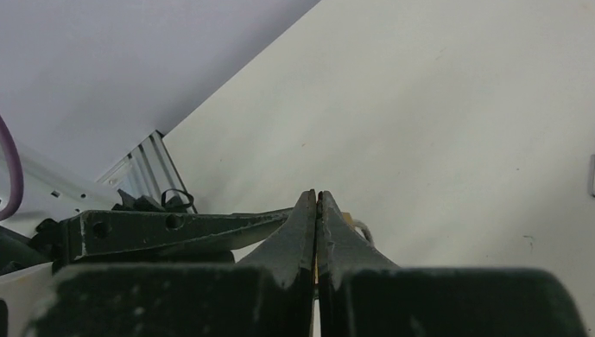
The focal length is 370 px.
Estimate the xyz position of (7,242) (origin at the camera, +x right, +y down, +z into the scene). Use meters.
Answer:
(-0.165, 0.042, 0.223)

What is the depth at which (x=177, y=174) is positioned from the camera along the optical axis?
700 millimetres

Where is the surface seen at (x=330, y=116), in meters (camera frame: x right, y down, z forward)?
(0.053, -0.084, 0.593)

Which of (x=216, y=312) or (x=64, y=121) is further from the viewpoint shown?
(x=64, y=121)

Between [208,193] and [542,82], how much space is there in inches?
20.41

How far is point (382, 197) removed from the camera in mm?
479

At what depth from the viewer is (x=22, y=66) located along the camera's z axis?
63.1 cm

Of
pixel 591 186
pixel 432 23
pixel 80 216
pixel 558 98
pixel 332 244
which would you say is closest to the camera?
pixel 332 244

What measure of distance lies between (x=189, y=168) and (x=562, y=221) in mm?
573

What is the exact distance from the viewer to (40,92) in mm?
665

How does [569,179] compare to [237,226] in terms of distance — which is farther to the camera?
[569,179]

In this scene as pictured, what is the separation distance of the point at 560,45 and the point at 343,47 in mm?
336

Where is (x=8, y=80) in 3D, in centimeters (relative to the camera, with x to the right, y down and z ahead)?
(-47.3, -14.4, 63.3)

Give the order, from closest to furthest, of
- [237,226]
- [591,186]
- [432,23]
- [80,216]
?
[80,216], [237,226], [591,186], [432,23]

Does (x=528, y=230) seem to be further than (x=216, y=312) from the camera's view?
Yes

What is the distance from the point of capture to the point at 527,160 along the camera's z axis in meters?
0.415

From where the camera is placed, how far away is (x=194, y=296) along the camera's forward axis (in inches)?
1.32

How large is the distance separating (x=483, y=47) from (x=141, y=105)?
632 millimetres

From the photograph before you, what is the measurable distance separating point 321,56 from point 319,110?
0.129 metres

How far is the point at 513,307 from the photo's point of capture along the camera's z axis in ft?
0.102

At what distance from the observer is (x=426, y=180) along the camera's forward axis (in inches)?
18.20

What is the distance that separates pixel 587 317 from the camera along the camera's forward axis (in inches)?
12.71

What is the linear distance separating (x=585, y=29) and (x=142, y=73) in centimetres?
72.6
